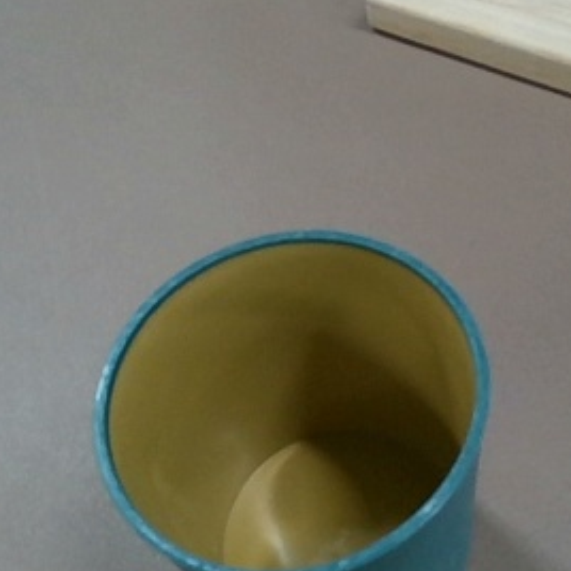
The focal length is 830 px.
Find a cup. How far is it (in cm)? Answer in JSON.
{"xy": [290, 433], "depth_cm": 26.6}
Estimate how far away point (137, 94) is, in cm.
38.3
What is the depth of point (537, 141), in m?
0.336
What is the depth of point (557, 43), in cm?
34.3
